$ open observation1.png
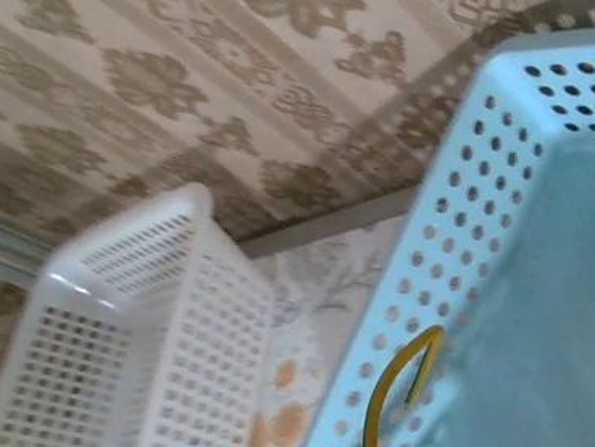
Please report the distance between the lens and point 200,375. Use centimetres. about 39.5 cm
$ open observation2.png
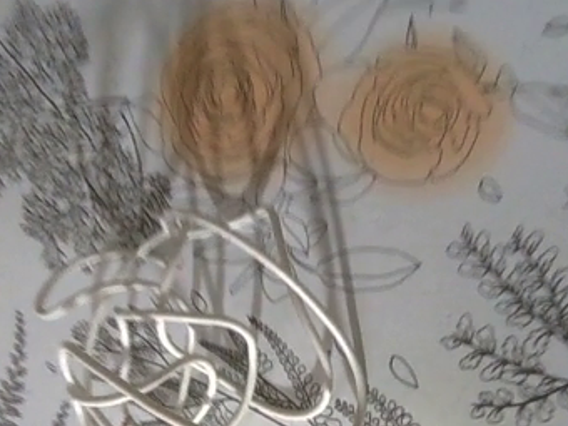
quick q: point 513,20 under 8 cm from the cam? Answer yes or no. no
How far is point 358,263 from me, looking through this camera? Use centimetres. about 12.8 cm
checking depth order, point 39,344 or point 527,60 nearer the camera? point 527,60
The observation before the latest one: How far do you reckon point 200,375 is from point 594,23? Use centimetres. about 30.1 cm
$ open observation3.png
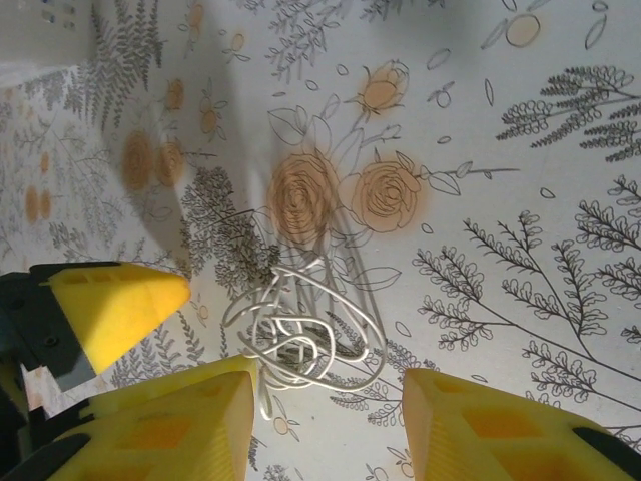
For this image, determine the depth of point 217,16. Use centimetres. about 20.1 cm
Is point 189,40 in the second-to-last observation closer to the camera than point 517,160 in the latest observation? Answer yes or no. no
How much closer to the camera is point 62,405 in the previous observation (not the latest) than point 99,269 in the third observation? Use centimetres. 3.4 cm
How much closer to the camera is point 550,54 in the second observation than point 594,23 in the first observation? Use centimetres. 19.8 cm
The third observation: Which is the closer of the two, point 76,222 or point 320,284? point 320,284
